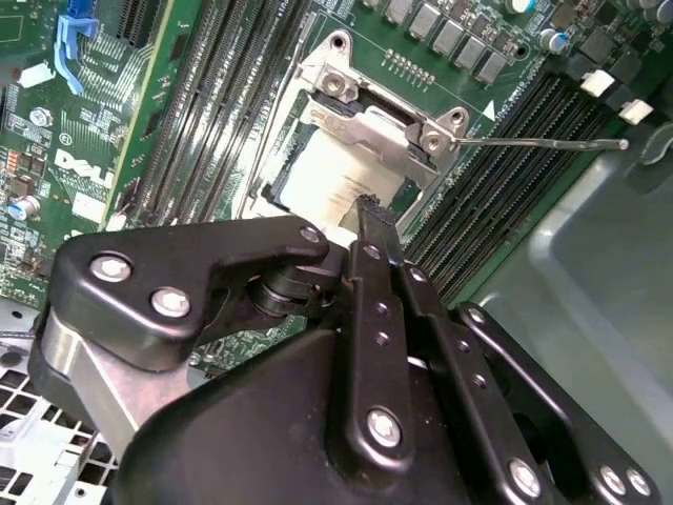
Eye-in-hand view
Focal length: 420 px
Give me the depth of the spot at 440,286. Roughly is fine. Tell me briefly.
The camera is 21 cm from the spot at 440,286.
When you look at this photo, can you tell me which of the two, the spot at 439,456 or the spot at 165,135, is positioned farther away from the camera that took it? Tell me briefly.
The spot at 165,135 is deeper.
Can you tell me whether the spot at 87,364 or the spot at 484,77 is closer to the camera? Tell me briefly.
It's the spot at 87,364.
